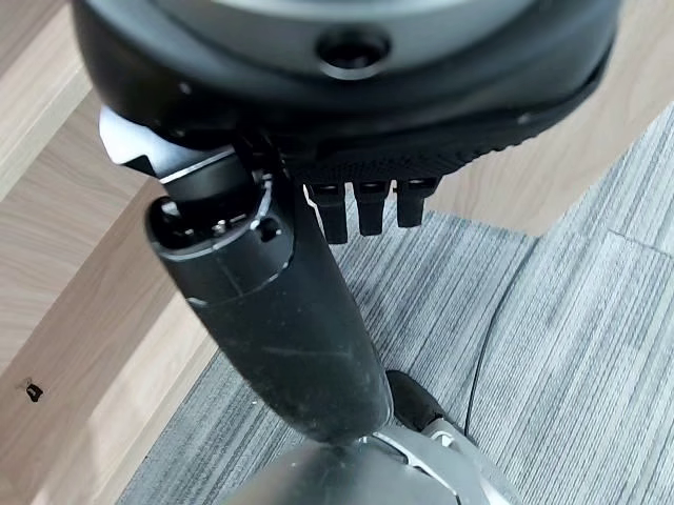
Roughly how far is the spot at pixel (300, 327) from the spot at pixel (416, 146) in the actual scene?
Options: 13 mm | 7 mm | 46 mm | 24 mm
46 mm
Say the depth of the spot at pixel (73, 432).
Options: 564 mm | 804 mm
564 mm
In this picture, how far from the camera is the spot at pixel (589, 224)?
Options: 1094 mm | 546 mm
546 mm
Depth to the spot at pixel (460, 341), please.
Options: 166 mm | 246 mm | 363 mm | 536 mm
536 mm
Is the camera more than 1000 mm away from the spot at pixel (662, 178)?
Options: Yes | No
No
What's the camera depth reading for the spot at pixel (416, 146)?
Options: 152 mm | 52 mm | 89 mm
52 mm
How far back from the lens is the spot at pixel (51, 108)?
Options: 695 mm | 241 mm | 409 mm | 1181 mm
241 mm
